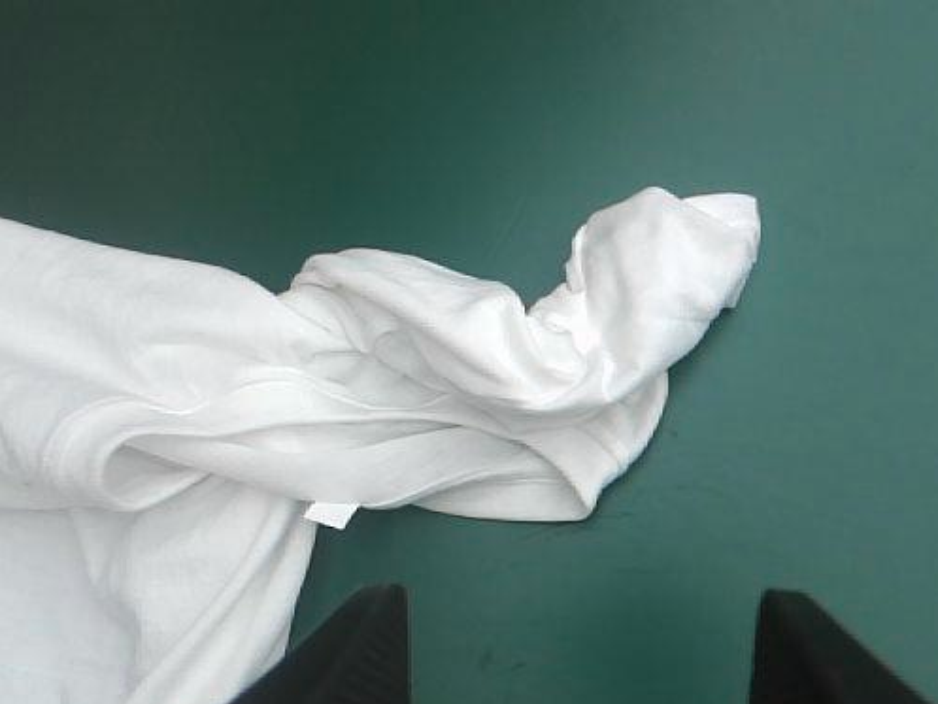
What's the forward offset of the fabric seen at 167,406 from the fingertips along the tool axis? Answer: 252 mm
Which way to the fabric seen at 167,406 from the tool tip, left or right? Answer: Left
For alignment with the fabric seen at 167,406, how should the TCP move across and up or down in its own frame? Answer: 165 mm left; 60 mm down
